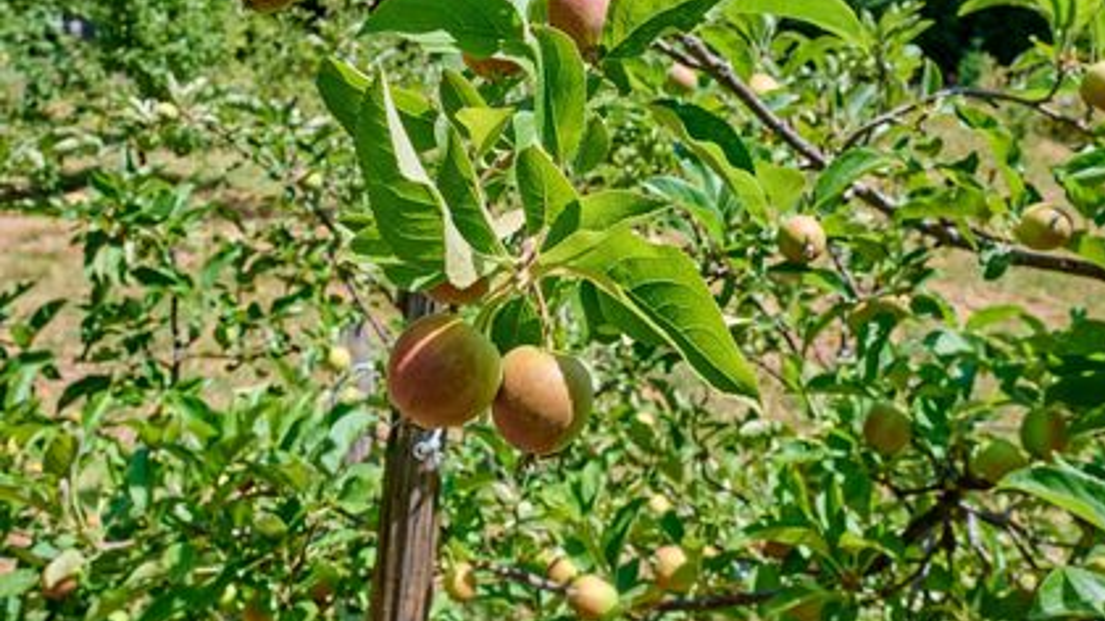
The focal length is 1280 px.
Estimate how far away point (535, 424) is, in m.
0.576
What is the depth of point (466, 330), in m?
0.570
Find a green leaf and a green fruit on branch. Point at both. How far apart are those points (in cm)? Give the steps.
Green leaf: at (659, 298), depth ≈ 53.4 cm
Green fruit on branch: at (443, 372), depth ≈ 56.3 cm
Difference across the image ≈ 10.0 cm
Depth difference = 56.3 − 53.4 = 2.9 cm
Straight-line distance = √(difference across the image² + depth difference²) = √(10.0² + 2.9²) = 10.4 cm
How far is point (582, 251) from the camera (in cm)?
54.0
